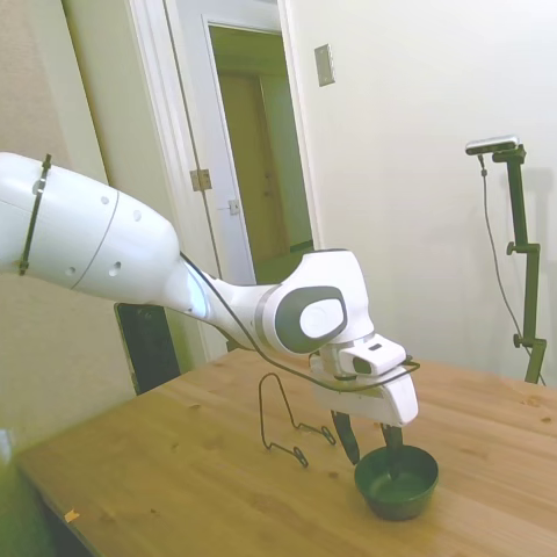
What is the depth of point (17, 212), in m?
0.386
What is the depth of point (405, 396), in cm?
61.9
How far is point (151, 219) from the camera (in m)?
0.458
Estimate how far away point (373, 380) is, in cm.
62.5
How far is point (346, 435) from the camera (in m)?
0.730
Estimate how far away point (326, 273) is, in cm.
62.1
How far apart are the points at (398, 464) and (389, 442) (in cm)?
4.3
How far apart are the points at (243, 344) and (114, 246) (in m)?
0.270
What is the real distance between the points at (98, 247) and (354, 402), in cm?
41.0
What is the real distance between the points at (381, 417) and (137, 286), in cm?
37.1
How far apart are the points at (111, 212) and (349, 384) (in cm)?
40.0
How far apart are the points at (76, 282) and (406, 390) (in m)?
0.414
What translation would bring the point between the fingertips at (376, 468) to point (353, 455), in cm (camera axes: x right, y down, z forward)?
-3.6, -1.1, 2.3
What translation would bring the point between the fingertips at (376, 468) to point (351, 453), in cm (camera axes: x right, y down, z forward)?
-3.9, -1.6, 2.0
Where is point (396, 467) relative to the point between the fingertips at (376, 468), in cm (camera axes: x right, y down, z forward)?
2.6, -1.9, -4.3
